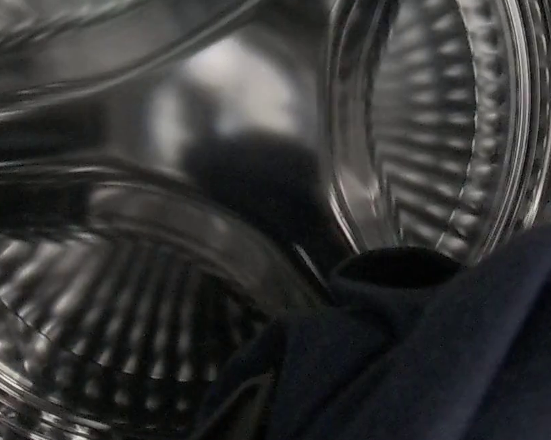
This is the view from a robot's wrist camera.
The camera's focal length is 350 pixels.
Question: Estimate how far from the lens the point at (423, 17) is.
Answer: 19.7 cm.

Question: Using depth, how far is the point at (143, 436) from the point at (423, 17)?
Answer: 33.9 cm.

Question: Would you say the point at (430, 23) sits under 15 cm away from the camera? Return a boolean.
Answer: False

